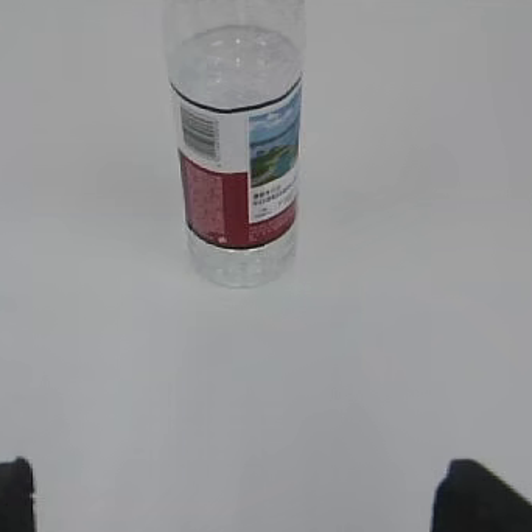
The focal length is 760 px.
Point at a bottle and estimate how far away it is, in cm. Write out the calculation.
Location: (235, 137)
Edge pixels: (178, 134), (301, 134)
Span in the image = 301 − 178 = 123 px
True span ≈ 5.8 cm
Distance = focal length × true span ÷ span in the image = 760 × 5.8 ÷ 123 = 35.8 cm
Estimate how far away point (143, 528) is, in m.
0.35
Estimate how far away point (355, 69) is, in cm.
54.8
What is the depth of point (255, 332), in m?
0.41
